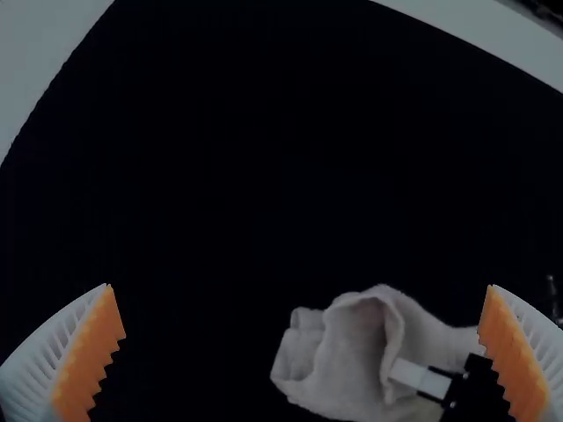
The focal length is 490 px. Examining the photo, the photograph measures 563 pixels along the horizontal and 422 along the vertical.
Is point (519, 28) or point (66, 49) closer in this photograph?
point (66, 49)

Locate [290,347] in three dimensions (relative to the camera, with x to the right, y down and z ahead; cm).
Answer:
(-1.3, 9.8, 36.2)

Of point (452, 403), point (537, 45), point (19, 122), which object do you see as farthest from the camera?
point (537, 45)

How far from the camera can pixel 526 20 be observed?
879 millimetres

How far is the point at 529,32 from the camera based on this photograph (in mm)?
848

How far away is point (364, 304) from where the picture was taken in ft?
1.160

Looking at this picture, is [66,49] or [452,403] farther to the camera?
[66,49]

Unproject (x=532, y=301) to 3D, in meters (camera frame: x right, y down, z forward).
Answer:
(0.254, 0.093, 0.486)

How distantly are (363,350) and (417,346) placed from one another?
55mm

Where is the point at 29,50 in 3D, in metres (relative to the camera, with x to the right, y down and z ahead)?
(-0.334, -0.204, 0.454)

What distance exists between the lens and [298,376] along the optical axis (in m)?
0.353

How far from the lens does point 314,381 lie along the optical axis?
33.6 cm

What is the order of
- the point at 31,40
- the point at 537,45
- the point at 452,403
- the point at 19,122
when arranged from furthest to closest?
the point at 537,45, the point at 31,40, the point at 19,122, the point at 452,403

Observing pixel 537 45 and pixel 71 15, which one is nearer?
pixel 71 15

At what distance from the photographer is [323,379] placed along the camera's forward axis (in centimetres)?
33.7

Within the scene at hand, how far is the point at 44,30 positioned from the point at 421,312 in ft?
1.761

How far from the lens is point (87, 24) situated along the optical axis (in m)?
0.497

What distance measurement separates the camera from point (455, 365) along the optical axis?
38.0cm

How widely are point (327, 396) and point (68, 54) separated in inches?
17.83

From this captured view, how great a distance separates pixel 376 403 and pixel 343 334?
65 mm

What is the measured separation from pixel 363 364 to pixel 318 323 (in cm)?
4.9

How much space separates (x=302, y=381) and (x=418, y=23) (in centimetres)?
58.5

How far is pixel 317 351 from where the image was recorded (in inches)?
13.68
